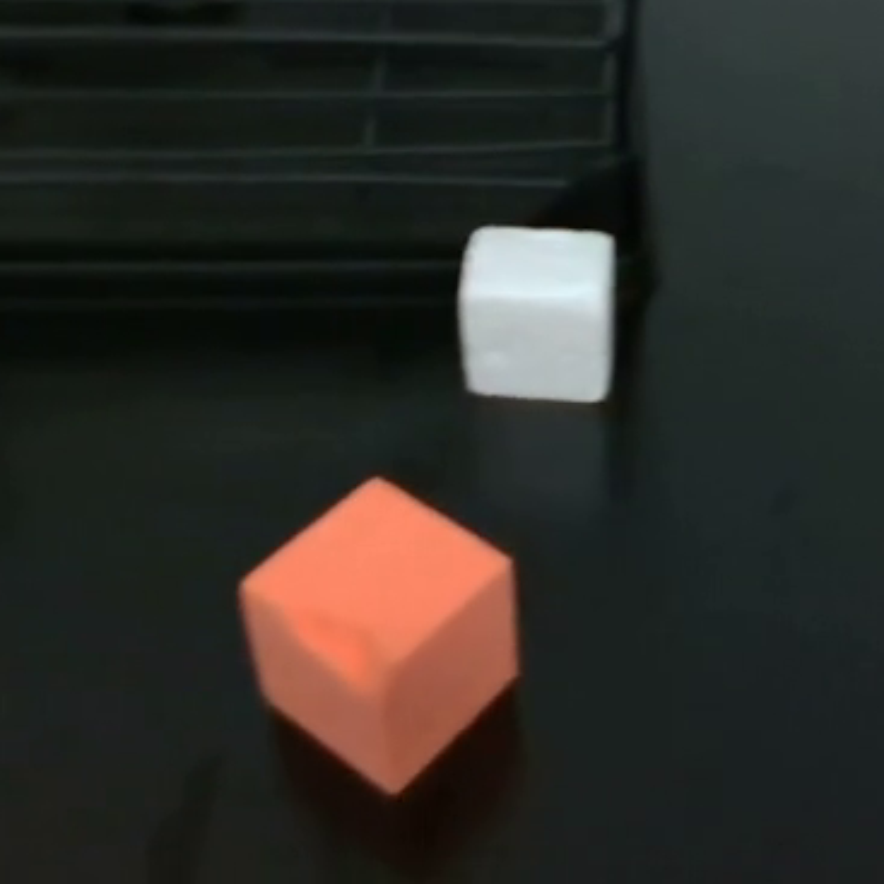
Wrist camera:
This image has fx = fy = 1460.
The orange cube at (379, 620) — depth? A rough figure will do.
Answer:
About 268 millimeters.
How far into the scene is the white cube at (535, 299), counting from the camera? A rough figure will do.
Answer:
About 353 millimeters from the camera.
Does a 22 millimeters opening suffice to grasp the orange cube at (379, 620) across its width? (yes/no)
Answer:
No
